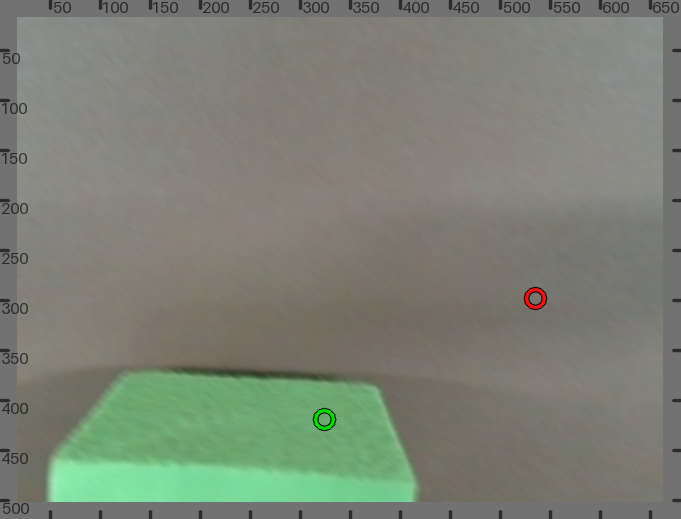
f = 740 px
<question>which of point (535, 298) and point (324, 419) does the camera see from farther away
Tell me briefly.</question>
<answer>I'd go with point (535, 298).</answer>
